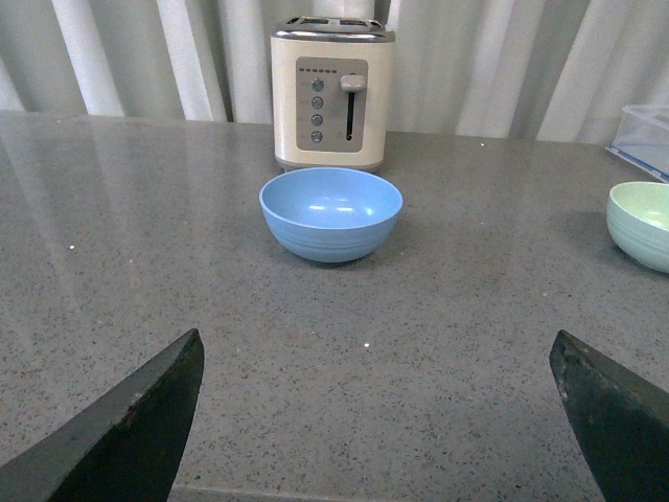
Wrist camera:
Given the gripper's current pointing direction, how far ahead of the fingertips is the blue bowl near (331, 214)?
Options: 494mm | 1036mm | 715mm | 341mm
341mm
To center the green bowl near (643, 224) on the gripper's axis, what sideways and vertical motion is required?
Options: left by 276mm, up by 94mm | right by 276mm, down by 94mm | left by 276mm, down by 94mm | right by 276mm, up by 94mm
right by 276mm, down by 94mm
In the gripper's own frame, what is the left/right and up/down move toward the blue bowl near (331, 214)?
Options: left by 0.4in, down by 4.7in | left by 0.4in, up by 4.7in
left by 0.4in, down by 4.7in
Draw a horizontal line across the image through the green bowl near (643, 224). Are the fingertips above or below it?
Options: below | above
below
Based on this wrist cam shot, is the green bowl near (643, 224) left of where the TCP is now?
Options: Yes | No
No
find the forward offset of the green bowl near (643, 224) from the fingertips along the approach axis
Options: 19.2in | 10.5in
10.5in
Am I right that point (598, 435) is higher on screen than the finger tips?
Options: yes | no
no
